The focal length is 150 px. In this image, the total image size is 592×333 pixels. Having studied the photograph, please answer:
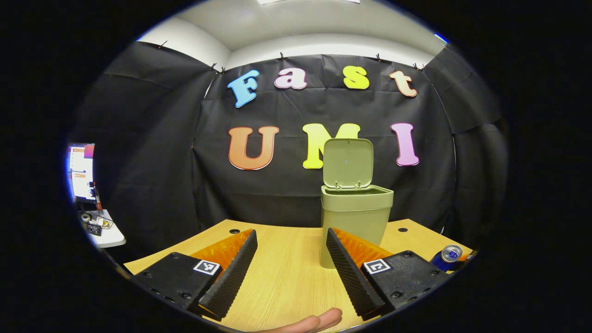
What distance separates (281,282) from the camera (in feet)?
0.90

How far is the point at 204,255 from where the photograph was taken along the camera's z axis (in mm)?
78

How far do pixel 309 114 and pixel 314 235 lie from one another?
72.4cm

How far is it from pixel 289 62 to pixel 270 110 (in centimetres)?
52.7

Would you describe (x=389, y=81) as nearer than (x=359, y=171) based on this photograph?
No

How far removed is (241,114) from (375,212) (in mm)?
877

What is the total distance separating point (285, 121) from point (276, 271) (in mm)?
789

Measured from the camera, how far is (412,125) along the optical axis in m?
0.67

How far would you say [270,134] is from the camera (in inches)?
31.03

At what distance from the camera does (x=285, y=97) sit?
2.649 ft

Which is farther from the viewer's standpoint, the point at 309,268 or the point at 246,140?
the point at 246,140

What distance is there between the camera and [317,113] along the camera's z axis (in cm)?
79.2

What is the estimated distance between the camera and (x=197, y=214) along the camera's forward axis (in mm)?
751

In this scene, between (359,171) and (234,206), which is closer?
(359,171)

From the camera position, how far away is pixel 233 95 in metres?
0.81

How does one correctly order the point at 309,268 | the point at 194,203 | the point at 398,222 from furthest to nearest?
the point at 194,203
the point at 398,222
the point at 309,268

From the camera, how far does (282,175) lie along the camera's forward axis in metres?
0.76

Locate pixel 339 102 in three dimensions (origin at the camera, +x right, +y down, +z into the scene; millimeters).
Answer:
(285, -471, 784)

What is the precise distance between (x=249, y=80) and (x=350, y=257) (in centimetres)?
112.5

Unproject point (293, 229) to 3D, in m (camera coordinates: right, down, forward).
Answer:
(0.002, 0.323, 0.659)

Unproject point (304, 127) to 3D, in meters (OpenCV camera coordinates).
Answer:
(0.064, -0.271, 0.786)

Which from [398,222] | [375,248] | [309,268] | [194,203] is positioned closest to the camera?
[375,248]

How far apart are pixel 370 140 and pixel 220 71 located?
126.0 cm
